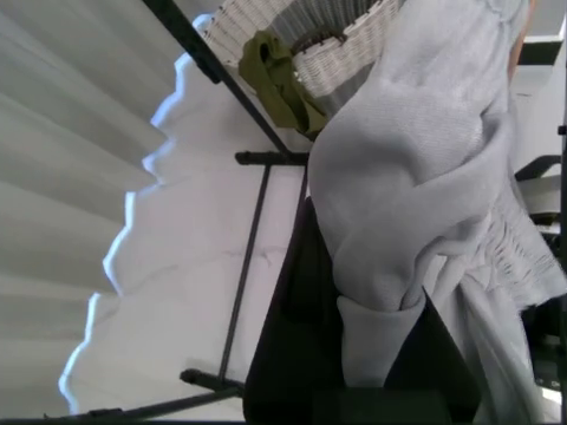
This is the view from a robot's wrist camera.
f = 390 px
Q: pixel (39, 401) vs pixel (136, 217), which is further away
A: Pixel (136, 217) lies farther out.
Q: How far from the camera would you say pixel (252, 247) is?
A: The camera is 4.0 feet from pixel (252, 247).
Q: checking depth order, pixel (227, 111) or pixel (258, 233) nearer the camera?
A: Pixel (258, 233) is nearer.
